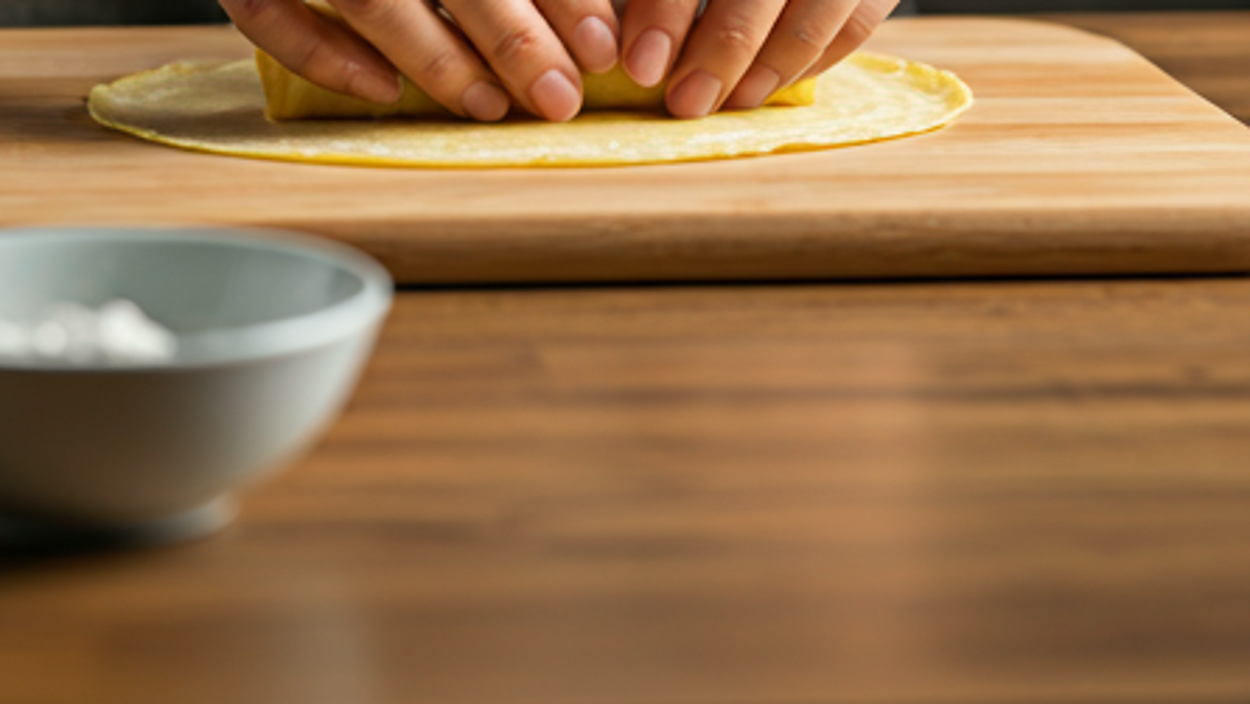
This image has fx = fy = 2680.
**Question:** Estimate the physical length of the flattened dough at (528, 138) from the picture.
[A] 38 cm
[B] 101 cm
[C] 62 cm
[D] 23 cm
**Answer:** [D]

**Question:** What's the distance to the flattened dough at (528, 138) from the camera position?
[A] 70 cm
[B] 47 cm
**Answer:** [A]

